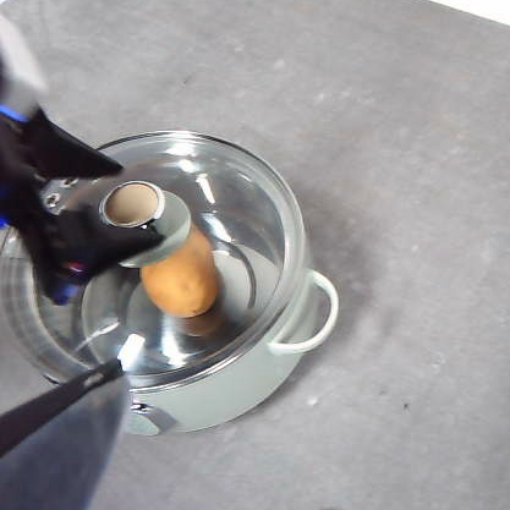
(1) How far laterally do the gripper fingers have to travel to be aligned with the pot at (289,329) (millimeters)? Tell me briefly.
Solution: About 25mm left.
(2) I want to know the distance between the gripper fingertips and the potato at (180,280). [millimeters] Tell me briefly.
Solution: 352mm in a straight line.
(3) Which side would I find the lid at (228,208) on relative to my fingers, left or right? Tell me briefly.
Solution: Pretty sure it's left.
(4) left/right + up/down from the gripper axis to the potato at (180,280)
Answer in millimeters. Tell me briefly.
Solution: It's 119mm left and 107mm down.
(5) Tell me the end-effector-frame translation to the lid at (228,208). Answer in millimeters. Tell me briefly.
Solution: Move 88mm left, 64mm down and 387mm forward.
